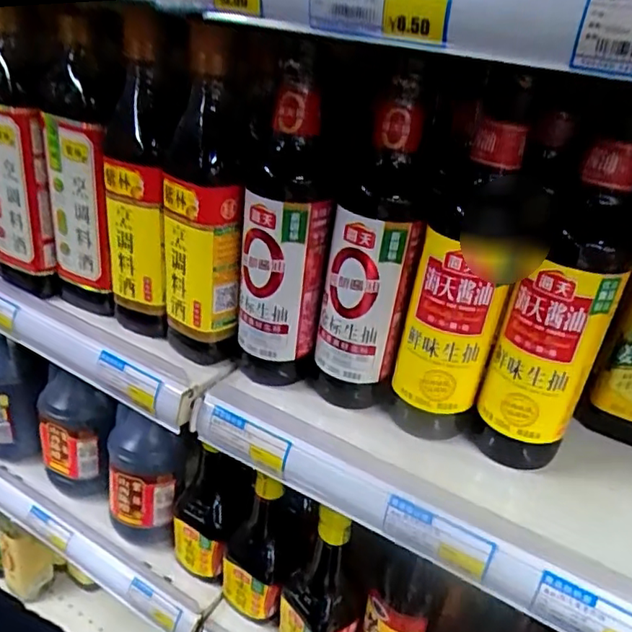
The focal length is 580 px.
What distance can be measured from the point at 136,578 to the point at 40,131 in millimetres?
463

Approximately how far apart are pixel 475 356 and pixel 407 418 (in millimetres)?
85

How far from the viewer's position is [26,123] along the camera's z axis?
1.569 ft

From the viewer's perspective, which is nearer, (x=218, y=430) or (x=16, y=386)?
(x=218, y=430)

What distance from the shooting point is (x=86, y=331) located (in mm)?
504

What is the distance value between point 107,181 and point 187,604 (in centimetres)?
43.3

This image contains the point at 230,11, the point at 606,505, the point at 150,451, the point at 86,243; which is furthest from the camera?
the point at 150,451

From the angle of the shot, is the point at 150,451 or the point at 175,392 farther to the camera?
the point at 150,451

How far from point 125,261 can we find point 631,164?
0.38 metres

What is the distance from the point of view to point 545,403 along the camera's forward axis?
379 mm

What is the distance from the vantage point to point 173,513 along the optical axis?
647 millimetres

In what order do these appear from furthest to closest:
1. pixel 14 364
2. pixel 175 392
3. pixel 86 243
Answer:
pixel 14 364, pixel 86 243, pixel 175 392

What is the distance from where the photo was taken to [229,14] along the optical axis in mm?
314

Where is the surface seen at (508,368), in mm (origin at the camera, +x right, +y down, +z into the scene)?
(129, 35, 387)

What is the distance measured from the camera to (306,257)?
42.5cm

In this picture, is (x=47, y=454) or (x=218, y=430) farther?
(x=47, y=454)

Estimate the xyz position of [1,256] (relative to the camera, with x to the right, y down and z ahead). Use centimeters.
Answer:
(-30.3, -5.7, 55.6)

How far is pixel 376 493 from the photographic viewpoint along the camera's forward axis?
0.39 m

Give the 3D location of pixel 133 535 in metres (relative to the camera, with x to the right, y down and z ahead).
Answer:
(-0.213, 0.256, 0.672)

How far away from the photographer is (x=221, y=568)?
613 millimetres

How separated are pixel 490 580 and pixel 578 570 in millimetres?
53

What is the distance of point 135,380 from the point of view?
477mm

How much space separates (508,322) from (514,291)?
0.02 metres
